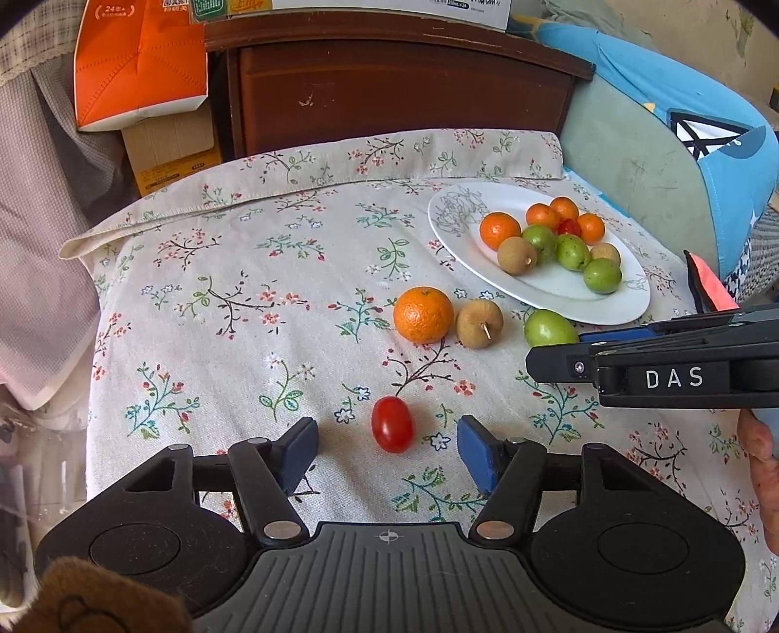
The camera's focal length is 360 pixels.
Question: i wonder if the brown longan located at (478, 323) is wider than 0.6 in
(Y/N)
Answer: Y.

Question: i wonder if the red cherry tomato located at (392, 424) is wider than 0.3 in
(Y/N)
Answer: Y.

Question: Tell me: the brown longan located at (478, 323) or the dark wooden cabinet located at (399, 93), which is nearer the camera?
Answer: The nearer one is the brown longan.

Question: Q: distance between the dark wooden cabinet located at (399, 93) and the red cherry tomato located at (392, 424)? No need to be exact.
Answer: approx 0.34 m

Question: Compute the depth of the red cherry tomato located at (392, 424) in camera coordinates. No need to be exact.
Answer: It's about 0.16 m away.

